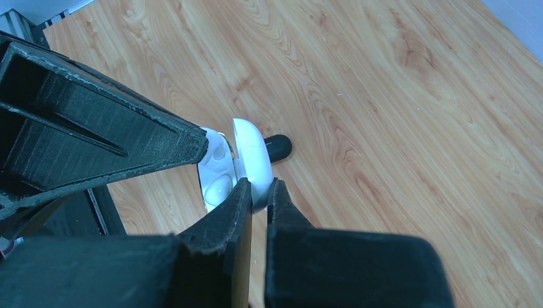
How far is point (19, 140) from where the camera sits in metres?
0.117

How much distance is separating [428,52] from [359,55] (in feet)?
0.366

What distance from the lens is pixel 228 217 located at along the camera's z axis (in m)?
0.091

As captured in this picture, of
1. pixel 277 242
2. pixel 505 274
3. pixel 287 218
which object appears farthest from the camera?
pixel 505 274

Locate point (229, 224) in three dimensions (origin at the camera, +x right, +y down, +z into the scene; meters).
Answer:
(-0.012, 0.022, 0.084)

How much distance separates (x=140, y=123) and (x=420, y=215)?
1.338 ft

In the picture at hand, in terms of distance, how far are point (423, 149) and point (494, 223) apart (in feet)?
0.457

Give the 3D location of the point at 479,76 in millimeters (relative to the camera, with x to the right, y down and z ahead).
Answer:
(338, -122, 436)

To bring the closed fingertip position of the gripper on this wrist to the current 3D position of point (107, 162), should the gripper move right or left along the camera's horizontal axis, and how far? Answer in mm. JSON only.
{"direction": "left", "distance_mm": 66}

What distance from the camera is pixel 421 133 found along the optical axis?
1.395ft

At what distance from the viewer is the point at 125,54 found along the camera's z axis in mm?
509

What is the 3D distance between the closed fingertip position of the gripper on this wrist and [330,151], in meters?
0.303

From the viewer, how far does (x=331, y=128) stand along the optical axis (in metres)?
0.441

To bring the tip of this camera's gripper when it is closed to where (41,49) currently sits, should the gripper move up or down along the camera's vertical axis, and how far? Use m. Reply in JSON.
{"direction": "up", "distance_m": 0.064}

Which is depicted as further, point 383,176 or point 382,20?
point 382,20

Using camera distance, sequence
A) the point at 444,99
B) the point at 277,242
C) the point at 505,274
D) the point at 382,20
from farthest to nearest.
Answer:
the point at 382,20 → the point at 444,99 → the point at 505,274 → the point at 277,242

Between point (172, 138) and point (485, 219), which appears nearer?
point (172, 138)

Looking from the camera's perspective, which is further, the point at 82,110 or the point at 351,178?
the point at 351,178

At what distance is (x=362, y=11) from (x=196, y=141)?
47.5cm

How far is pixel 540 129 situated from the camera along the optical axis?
0.409 meters

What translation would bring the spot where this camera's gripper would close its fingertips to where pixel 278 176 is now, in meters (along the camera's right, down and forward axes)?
(0.022, 0.020, 0.282)

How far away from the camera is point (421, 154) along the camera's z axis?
41.9 centimetres

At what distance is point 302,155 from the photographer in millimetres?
436

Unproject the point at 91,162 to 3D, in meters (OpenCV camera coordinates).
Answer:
(-0.079, 0.004, 0.121)

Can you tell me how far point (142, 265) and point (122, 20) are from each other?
624 mm

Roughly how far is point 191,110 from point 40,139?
0.362 meters

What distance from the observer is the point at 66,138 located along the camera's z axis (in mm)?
118
